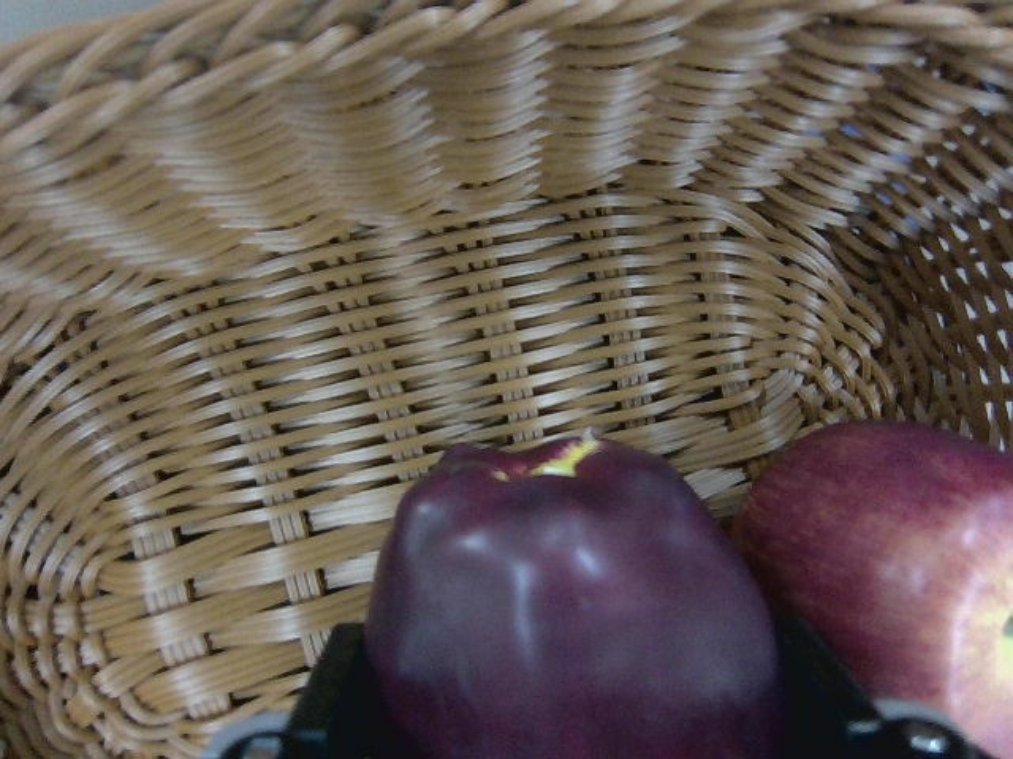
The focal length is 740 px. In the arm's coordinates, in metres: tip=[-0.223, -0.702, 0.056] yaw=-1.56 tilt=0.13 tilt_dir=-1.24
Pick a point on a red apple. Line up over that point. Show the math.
Red apple: at (874, 530)
Spot straight below the gripper: (563, 644)
Error right in the image ≈ 0.060 m
Error up in the image ≈ 0.026 m
Image right, in the arm's axes = (cos(yaw), sin(yaw)) = (cos(-1.56), sin(-1.56)) = (0.011, -1.000)
Image up, in the arm's axes = (-sin(yaw), cos(yaw)) = (1.000, 0.011)
Move = error right · image right + error up · image up = 0.060 · (0.011, -1.000) + 0.026 · (1.000, 0.011) = (0.027, -0.060) m
Goal = tip + move = (-0.223, -0.702) + (0.027, -0.060) = (-0.196, -0.762) m
Distance to move = √(0.027² + (-0.060)²) = 0.066 m
Lined up before the move (within 0.02 m)? 0.066 ≥ 0.02, so no
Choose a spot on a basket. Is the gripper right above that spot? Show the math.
Basket: at (322, 244)
Spot straight below the gripper: (563, 644)
Error right in the image ≈ -0.052 m
Error up in the image ≈ 0.091 m
Image right, in the arm's axes = (cos(yaw), sin(yaw)) = (cos(-1.56), sin(-1.56)) = (0.011, -1.000)
Image up, in the arm's axes = (-sin(yaw), cos(yaw)) = (1.000, 0.011)
Move = error right · image right + error up · image up = -0.052 · (0.011, -1.000) + 0.091 · (1.000, 0.011) = (0.090, 0.053) m
Goal = tip + move = (-0.223, -0.702) + (0.090, 0.053) = (-0.133, -0.649) m
Distance to move = √(0.090² + 0.053²) = 0.104 m
Lined up (within 0.02 m)? 0.104 ≥ 0.02, so no
